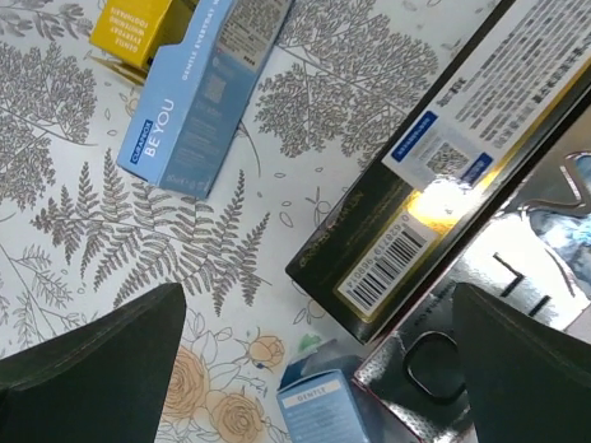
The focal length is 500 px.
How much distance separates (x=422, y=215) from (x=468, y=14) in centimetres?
11.0

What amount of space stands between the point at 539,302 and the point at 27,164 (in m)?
0.30

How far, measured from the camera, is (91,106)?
1.011 ft

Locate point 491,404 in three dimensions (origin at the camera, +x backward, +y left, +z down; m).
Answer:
(-0.114, -0.046, 0.043)

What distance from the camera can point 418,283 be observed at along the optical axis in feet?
0.64

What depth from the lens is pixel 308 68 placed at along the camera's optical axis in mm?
262

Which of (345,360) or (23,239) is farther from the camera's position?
(23,239)

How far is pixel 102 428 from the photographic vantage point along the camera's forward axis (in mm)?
99

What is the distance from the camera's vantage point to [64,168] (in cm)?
31.1

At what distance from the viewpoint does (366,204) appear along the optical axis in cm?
20.4

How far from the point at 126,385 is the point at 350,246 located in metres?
0.12

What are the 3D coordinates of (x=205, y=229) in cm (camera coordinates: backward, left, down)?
(-27.4, 4.8, 0.5)

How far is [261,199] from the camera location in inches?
10.42

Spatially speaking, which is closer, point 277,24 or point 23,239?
point 277,24

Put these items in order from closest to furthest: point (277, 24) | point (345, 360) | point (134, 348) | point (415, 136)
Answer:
point (134, 348) → point (415, 136) → point (345, 360) → point (277, 24)

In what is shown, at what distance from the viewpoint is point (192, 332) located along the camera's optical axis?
0.27m

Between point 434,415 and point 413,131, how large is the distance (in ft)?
0.37

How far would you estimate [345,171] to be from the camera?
0.25 metres

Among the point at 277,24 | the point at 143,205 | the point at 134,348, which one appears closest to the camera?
the point at 134,348

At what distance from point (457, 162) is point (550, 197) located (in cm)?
3.7

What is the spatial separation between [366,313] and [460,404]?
49 millimetres

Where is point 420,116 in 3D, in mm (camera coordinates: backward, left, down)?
(-200, -51, -42)

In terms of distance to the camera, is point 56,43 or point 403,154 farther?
point 56,43
